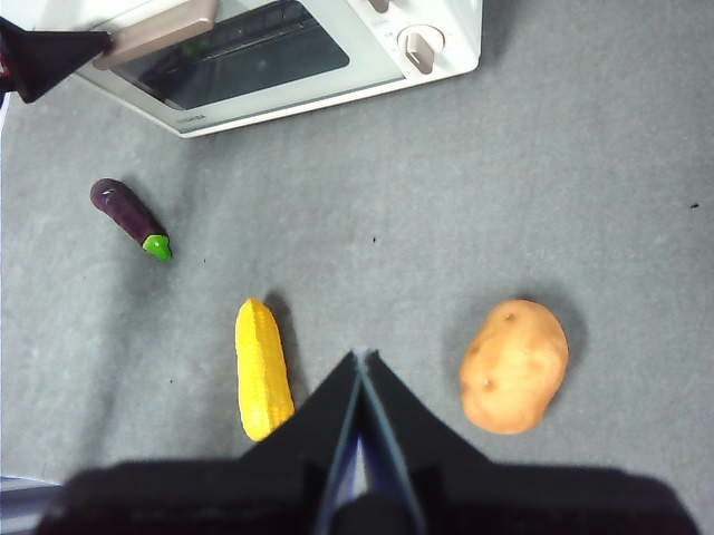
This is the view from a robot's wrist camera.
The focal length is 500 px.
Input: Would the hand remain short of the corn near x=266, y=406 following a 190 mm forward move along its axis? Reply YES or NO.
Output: YES
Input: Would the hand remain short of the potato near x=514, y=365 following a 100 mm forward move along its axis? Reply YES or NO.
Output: YES
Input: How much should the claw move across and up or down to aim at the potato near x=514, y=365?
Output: right: 97 mm and down: 105 mm
